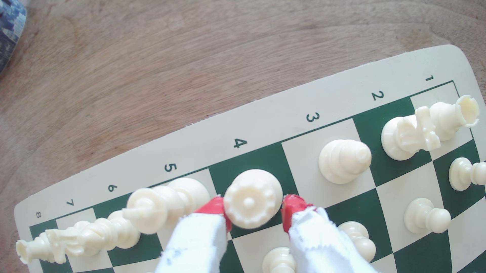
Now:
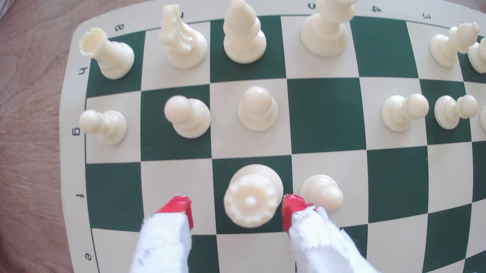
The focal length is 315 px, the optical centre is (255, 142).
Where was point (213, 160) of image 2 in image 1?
out of view
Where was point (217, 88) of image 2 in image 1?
[119, 270]
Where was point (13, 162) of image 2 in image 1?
out of view
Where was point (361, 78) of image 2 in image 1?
[235, 239]
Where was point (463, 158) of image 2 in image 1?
out of view
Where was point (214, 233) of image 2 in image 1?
out of view
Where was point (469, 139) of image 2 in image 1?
[389, 251]
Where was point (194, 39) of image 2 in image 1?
[84, 240]
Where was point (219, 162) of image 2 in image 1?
out of view
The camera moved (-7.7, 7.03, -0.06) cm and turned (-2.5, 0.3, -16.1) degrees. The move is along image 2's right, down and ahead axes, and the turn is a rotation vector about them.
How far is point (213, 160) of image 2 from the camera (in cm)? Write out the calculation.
Same point in image 1: out of view, so can't triangulate
Depth by eye: about 15.0 cm
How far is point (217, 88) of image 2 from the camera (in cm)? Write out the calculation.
Same point in image 1: (119, 270)
Lens distortion: too large to triangulate
Depth by eye: about 15.3 cm
